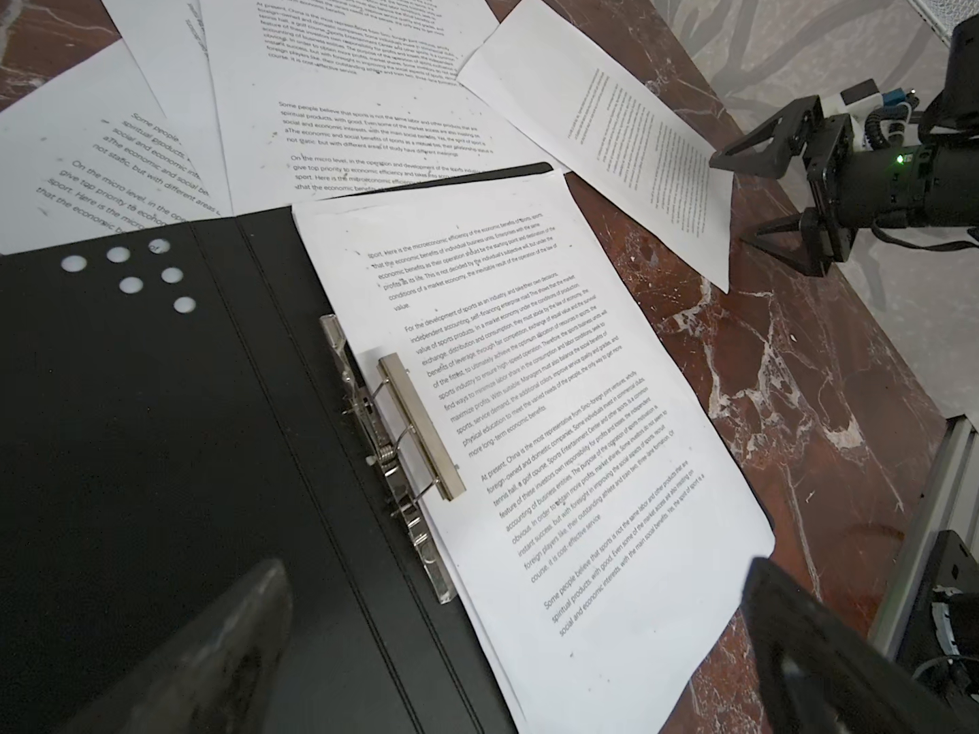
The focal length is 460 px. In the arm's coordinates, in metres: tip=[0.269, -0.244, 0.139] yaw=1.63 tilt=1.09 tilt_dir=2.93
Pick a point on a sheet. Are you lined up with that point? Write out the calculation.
Sheet: at (542, 74)
Going straight down, the gripper lands at: (370, 612)
Offset right in the picture ≈ 0.090 m
Offset up in the picture ≈ 0.408 m
Picture right, in the arm's axes = (cos(yaw), sin(yaw)) = (cos(1.63), sin(1.63)) = (-0.059, 0.998)
Picture up, in the arm's axes = (-sin(yaw), cos(yaw)) = (-0.998, -0.059)
Move = offset right · picture right + offset up · picture up = 0.090 · (-0.059, 0.998) + 0.408 · (-0.998, -0.059) = (-0.412, 0.066) m
New position = tip + move = (0.269, -0.244) + (-0.412, 0.066) = (-0.143, -0.178) m
Length of the move = √((-0.412)² + 0.066²) = 0.417 m
Lined up (within 0.02 m)? 0.417 ≥ 0.02, so no
